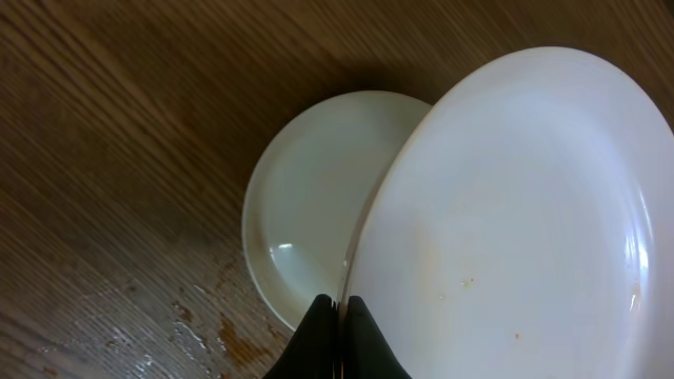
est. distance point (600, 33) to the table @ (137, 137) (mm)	385
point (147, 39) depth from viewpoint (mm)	225
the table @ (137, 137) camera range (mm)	228
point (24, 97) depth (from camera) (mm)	213
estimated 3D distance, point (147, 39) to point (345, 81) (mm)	136
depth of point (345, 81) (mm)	254
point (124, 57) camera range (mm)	223
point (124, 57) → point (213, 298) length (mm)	175
